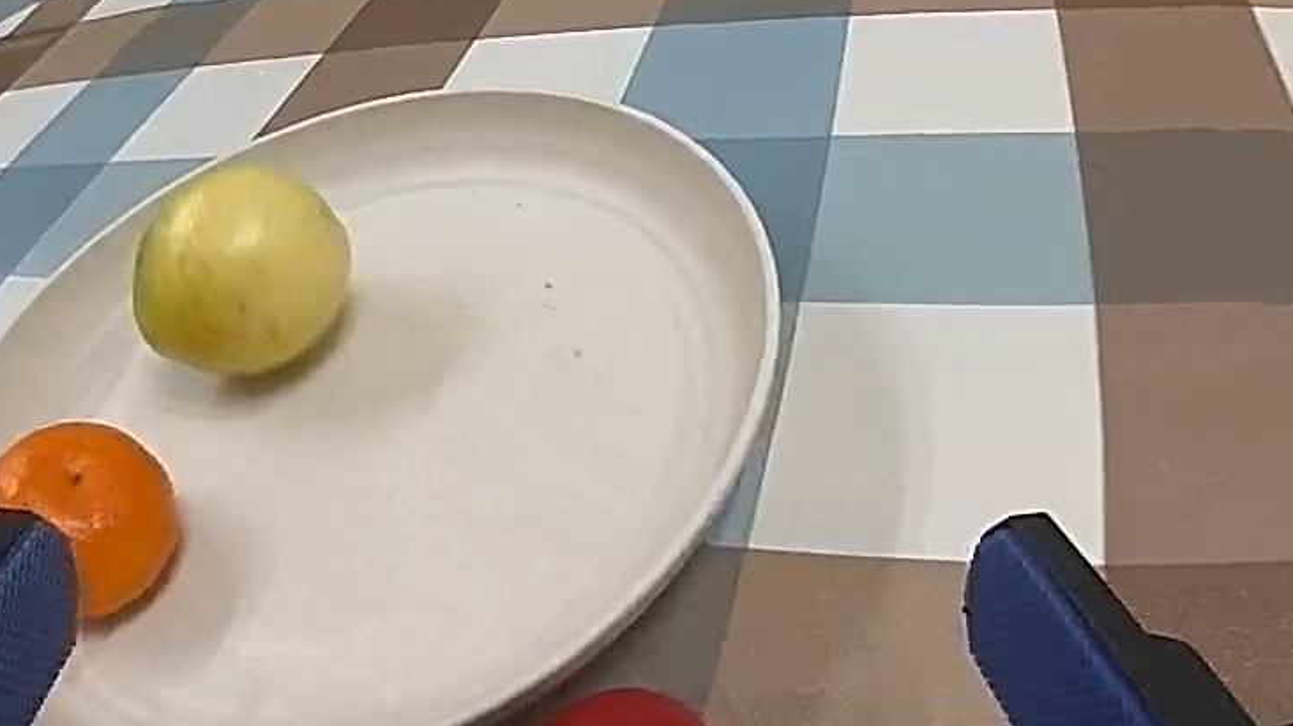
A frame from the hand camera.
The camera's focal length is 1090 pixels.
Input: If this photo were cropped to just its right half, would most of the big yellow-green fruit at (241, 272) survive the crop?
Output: no
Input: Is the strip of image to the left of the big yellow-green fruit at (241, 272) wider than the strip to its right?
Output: no
